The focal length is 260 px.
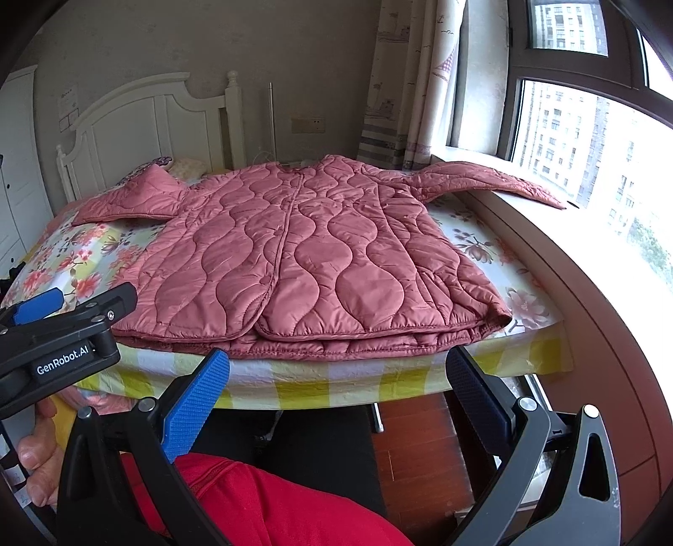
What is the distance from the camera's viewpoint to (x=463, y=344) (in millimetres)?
250

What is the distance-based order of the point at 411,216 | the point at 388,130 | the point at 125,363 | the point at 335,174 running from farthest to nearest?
the point at 388,130
the point at 335,174
the point at 411,216
the point at 125,363

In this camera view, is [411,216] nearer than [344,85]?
Yes

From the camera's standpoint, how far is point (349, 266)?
31.5 centimetres

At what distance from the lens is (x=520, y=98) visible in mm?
643

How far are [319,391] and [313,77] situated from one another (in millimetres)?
1371

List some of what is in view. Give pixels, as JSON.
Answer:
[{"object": "window sill", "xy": [568, 260]}]

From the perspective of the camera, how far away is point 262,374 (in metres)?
0.243

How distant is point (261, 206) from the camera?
44.7 cm

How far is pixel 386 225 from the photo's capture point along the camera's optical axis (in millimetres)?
402

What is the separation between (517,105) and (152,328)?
1.247 m

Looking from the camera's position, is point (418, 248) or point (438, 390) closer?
point (438, 390)

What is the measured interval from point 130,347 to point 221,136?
1.270 metres

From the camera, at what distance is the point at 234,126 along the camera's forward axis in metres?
1.095

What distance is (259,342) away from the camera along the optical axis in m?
0.239

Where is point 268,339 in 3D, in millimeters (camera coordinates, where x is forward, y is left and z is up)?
(242, 66, -59)

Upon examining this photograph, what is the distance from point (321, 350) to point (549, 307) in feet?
1.072

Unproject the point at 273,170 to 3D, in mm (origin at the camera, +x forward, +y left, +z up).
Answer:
(626, 166, 281)
